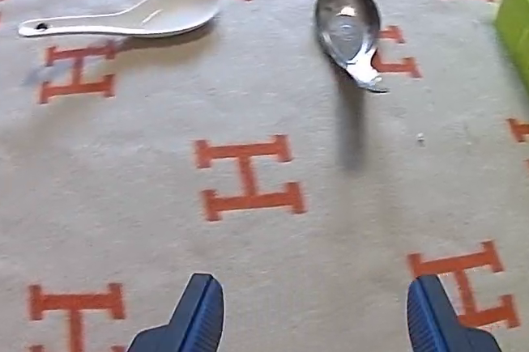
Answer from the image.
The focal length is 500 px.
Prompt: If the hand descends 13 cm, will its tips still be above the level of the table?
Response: no

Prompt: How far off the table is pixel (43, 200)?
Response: 0.0 cm

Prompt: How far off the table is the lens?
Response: 20.8 cm

